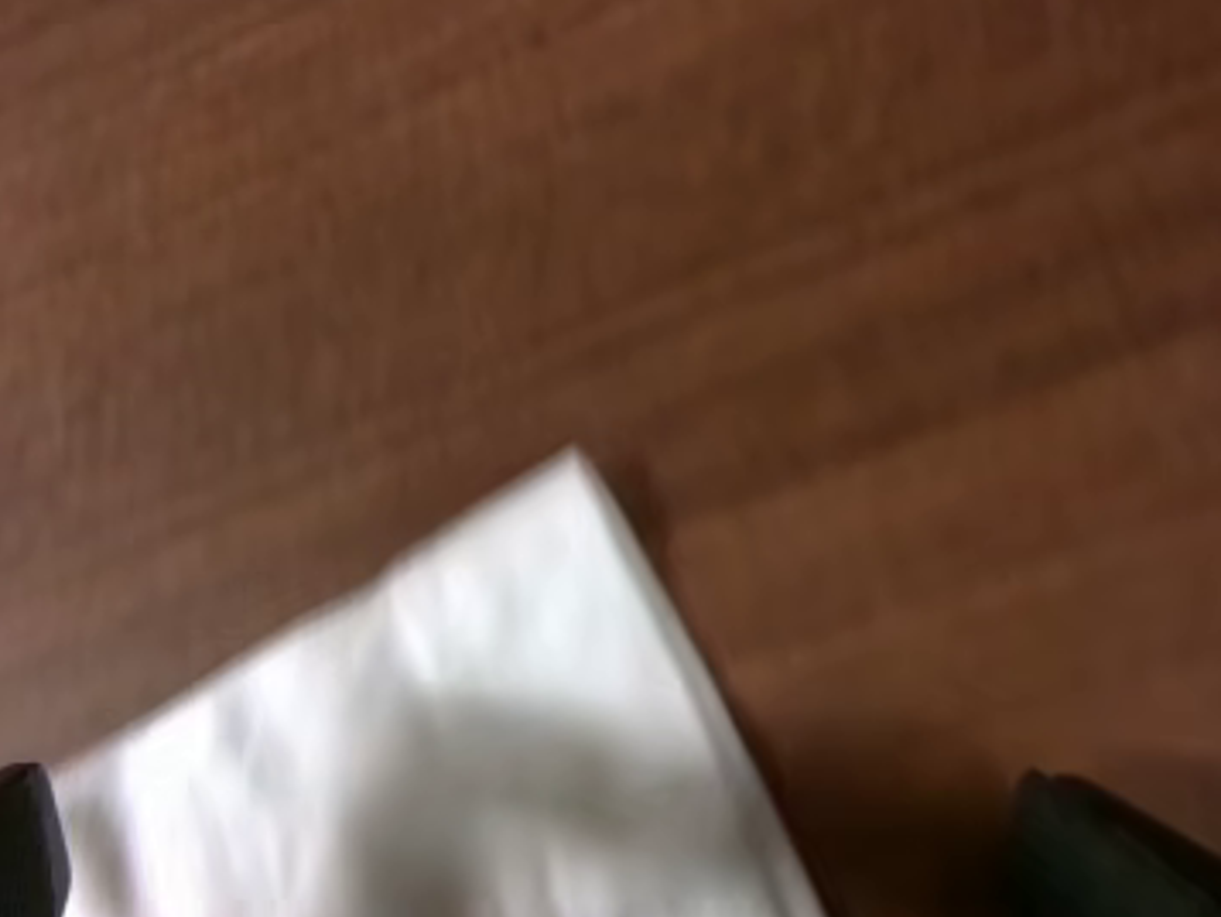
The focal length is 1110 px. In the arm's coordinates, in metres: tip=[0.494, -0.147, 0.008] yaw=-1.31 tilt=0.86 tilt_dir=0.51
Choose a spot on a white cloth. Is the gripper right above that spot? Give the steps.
White cloth: at (429, 836)
Going straight down, the gripper lands at: (612, 835)
Offset right in the picture ≈ -0.021 m
Offset up in the picture ≈ -0.001 m
Picture right, in the arm's axes = (cos(yaw), sin(yaw)) = (cos(-1.31), sin(-1.31)) = (0.258, -0.966)
Picture up, in the arm's axes = (-sin(yaw), cos(yaw)) = (0.966, 0.258)
Move = offset right · picture right + offset up · picture up = -0.021 · (0.258, -0.966) + (-0.001) · (0.966, 0.258) = (-0.006, 0.020) m
Goal = tip + move = (0.494, -0.147) + (-0.006, 0.020) = (0.488, -0.127) m
Distance to move = √((-0.006)² + 0.020²) = 0.021 m
Lined up (within 0.02 m)? 0.021 ≥ 0.02, so no
